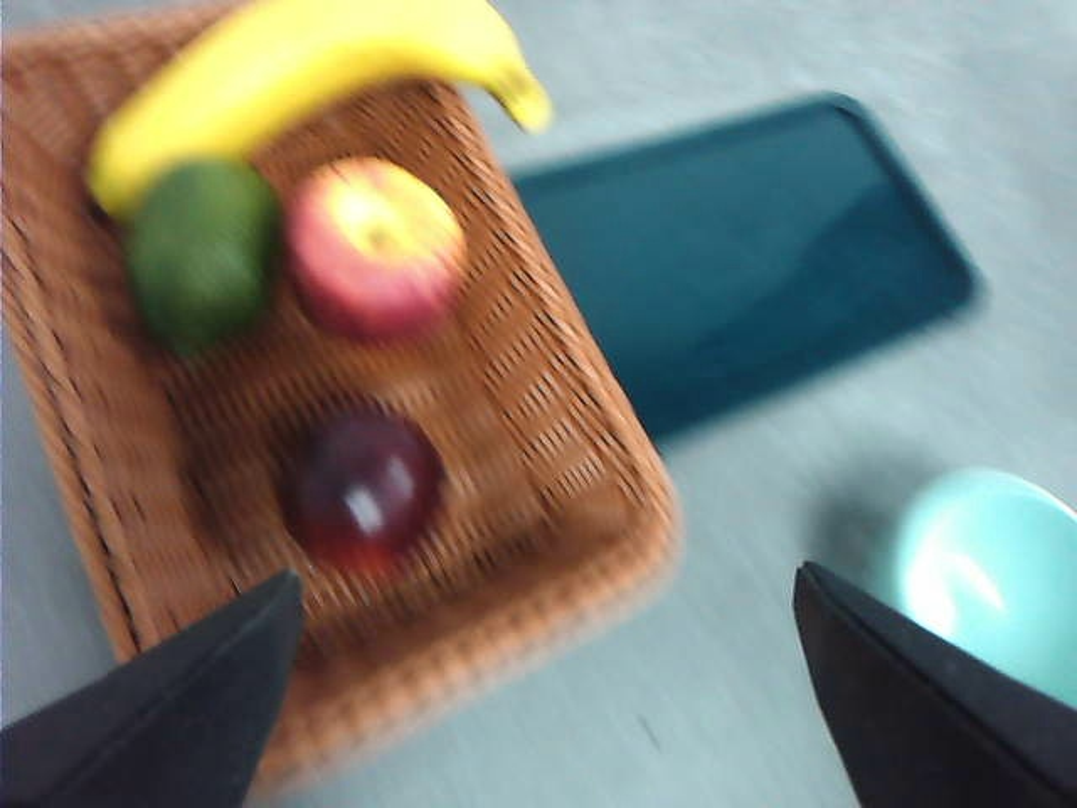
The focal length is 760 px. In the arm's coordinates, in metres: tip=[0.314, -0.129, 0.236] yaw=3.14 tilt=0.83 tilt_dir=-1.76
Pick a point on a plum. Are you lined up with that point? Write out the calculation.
Plum: at (362, 492)
Going straight down, the gripper lands at: (468, 690)
Gap right in the picture: about -0.040 m
Gap up in the picture: about 0.063 m
Picture right, in the arm's axes = (cos(yaw), sin(yaw)) = (cos(3.14), sin(3.14)) = (-1.000, 0.002)
Picture up, in the arm's axes = (-sin(yaw), cos(yaw)) = (-0.002, -1.000)
Move = gap right * picture right + gap up * picture up = -0.040 * (-1.000, 0.002) + 0.063 * (-0.002, -1.000) = (0.040, -0.063) m
New position = tip + move = (0.314, -0.129) + (0.040, -0.063) = (0.354, -0.192) m
Length of the move = sqrt(0.040^2 + (-0.063)^2) = 0.075 m
Lined up (within 0.02 m)? 0.075 >= 0.02, so no
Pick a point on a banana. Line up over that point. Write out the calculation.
Banana: at (288, 69)
Going straight down, the gripper lands at: (468, 690)
Gap right in the picture: about -0.085 m
Gap up in the picture: about 0.237 m
Picture right, in the arm's axes = (cos(yaw), sin(yaw)) = (cos(3.14), sin(3.14)) = (-1.000, 0.002)
Picture up, in the arm's axes = (-sin(yaw), cos(yaw)) = (-0.002, -1.000)
Move = gap right * picture right + gap up * picture up = -0.085 * (-1.000, 0.002) + 0.237 * (-0.002, -1.000) = (0.085, -0.237) m
New position = tip + move = (0.314, -0.129) + (0.085, -0.237) = (0.399, -0.366) m
Length of the move = sqrt(0.085^2 + (-0.237)^2) = 0.252 m
Already lined up (within 0.02 m)? 0.252 >= 0.02, so no
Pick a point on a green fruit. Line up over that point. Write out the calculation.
Green fruit: at (204, 253)
Going straight down, the gripper lands at: (468, 690)
Gap right in the picture: about -0.107 m
Gap up in the picture: about 0.154 m
Picture right, in the arm's axes = (cos(yaw), sin(yaw)) = (cos(3.14), sin(3.14)) = (-1.000, 0.002)
Picture up, in the arm's axes = (-sin(yaw), cos(yaw)) = (-0.002, -1.000)
Move = gap right * picture right + gap up * picture up = -0.107 * (-1.000, 0.002) + 0.154 * (-0.002, -1.000) = (0.107, -0.154) m
New position = tip + move = (0.314, -0.129) + (0.107, -0.154) = (0.421, -0.283) m
Length of the move = sqrt(0.107^2 + (-0.154)^2) = 0.188 m
Already lined up (within 0.02 m)? 0.188 >= 0.02, so no
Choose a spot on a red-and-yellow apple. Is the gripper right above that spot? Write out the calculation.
Red-and-yellow apple: at (374, 244)
Going straight down, the gripper lands at: (468, 690)
Gap right in the picture: about -0.044 m
Gap up in the picture: about 0.158 m
Picture right, in the arm's axes = (cos(yaw), sin(yaw)) = (cos(3.14), sin(3.14)) = (-1.000, 0.002)
Picture up, in the arm's axes = (-sin(yaw), cos(yaw)) = (-0.002, -1.000)
Move = gap right * picture right + gap up * picture up = -0.044 * (-1.000, 0.002) + 0.158 * (-0.002, -1.000) = (0.044, -0.158) m
New position = tip + move = (0.314, -0.129) + (0.044, -0.158) = (0.358, -0.287) m
Length of the move = sqrt(0.044^2 + (-0.158)^2) = 0.164 m
Lined up (within 0.02 m)? 0.164 >= 0.02, so no
